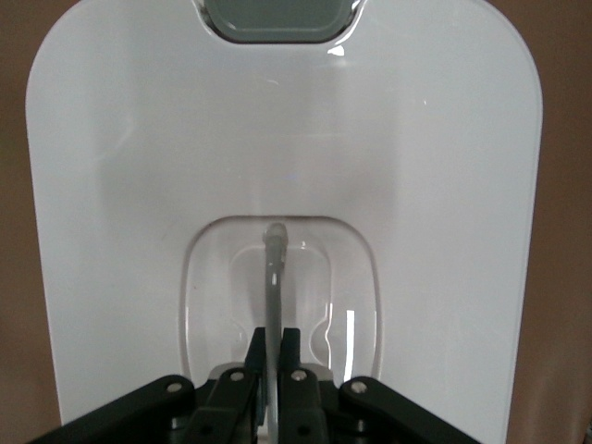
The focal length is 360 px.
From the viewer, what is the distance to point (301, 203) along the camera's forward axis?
0.16 m

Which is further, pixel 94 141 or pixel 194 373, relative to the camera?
pixel 194 373

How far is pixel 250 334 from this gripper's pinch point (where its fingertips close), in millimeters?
18

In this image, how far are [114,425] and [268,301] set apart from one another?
0.07 meters

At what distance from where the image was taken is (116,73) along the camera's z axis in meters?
0.15

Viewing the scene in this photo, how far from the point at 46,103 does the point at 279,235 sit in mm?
115

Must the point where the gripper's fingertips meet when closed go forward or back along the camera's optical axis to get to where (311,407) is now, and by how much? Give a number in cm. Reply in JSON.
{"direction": "back", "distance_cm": 6.8}

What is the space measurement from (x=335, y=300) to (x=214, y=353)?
0.215ft

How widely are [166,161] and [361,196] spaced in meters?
0.09

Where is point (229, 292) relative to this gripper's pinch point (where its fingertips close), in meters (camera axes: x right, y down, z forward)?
(-0.022, -0.031, 0.005)

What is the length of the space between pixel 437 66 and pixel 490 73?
2.3 centimetres

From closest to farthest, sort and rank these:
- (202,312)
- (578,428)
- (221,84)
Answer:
(221,84) → (202,312) → (578,428)

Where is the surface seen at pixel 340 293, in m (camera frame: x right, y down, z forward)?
(0.020, 0.032, 0.168)

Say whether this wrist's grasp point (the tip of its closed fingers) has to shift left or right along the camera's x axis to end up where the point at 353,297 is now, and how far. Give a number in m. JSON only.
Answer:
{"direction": "right", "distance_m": 0.036}

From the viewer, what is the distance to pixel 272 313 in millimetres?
148

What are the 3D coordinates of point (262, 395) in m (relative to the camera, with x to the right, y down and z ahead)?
(-0.013, 0.061, 0.128)

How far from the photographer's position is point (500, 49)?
144 millimetres

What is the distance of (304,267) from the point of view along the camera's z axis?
16.6 cm

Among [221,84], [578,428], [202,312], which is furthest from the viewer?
[578,428]

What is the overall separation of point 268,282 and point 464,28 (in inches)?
5.15

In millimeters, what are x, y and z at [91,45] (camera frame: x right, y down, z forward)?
(-86, -74, 146)

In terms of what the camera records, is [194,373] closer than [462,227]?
No

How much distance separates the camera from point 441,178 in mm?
154

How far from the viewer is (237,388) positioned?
0.11 m

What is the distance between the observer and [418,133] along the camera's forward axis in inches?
5.95

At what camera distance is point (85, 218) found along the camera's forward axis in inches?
6.42
